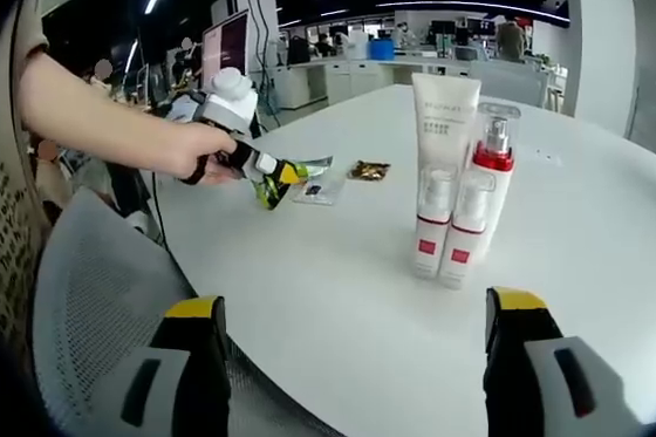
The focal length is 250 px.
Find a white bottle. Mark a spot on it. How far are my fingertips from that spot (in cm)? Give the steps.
Where the fingertips would meet: at (376, 286), depth ≈ 12.8 cm
White bottle: at (436, 188), depth ≈ 18.3 cm
Forward = object depth - fingertip depth = 18.3 - 12.8 = 5.5 cm
Right of the fingertips ≈ 5.0 cm
Down from the fingertips ≈ -5.4 cm
Distance = √(forward² + right² + down²) = √(5.5² + 5.0² + (-5.4)²) = 9.2 cm
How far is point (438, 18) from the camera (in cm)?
427.9
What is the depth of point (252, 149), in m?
0.289
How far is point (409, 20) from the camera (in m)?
4.525
